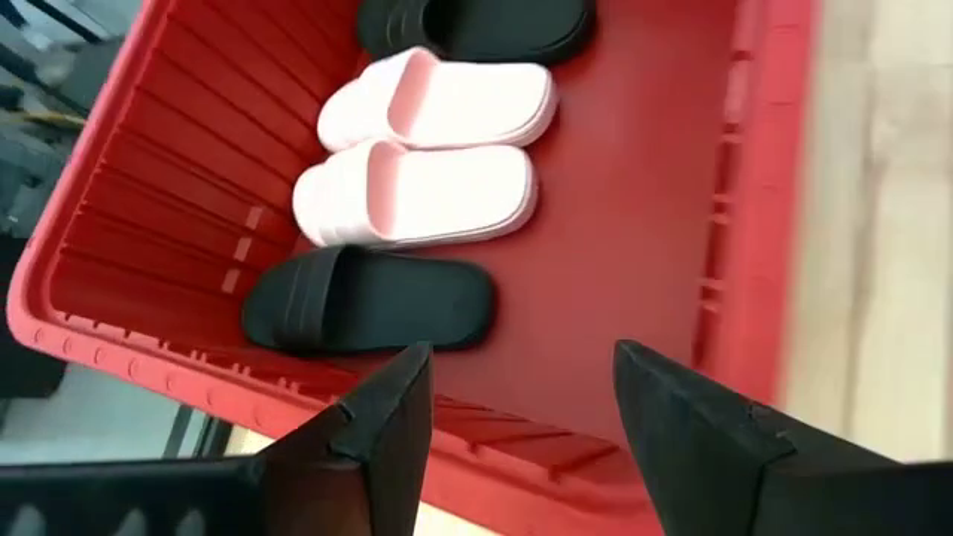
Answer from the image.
Do you know how wide the black slide at pixel x=349, y=300 is in centimetres? A rough figure will do.
Answer: The black slide at pixel x=349, y=300: about 9 centimetres.
